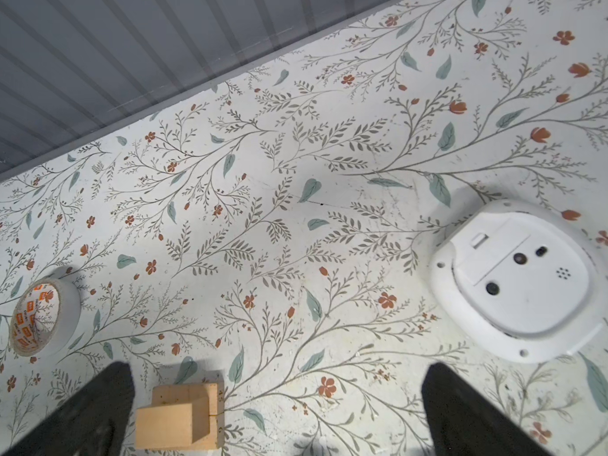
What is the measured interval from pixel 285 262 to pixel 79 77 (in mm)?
413

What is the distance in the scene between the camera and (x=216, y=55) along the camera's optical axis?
0.430 meters

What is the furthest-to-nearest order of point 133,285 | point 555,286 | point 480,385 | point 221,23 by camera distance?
1. point 221,23
2. point 133,285
3. point 480,385
4. point 555,286

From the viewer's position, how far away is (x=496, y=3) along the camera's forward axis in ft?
1.129

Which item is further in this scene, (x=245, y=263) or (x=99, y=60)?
(x=99, y=60)

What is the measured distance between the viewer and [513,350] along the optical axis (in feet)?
0.722

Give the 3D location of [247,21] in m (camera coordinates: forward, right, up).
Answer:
(0.394, -0.080, 0.270)

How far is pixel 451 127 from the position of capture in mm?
317

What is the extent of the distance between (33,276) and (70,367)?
15.9cm

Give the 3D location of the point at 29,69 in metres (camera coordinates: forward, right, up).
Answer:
(0.382, -0.394, 0.212)

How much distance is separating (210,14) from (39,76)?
27.2 cm

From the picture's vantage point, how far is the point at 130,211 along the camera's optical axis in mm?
399

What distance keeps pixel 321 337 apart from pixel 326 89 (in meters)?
0.273

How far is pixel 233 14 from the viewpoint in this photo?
381 millimetres

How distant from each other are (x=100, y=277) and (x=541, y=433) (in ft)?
1.534

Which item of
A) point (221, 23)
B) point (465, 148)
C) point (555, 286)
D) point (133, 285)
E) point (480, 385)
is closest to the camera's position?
point (555, 286)

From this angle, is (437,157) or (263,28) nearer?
(437,157)

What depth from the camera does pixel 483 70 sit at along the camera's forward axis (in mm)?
326

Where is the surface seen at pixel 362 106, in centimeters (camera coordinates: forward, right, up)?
(35.1, 6.7, 13.5)

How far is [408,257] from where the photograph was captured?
0.957ft

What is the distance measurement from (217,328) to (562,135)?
1.235ft

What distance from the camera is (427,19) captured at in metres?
0.362

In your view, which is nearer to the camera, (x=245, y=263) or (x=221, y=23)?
(x=245, y=263)
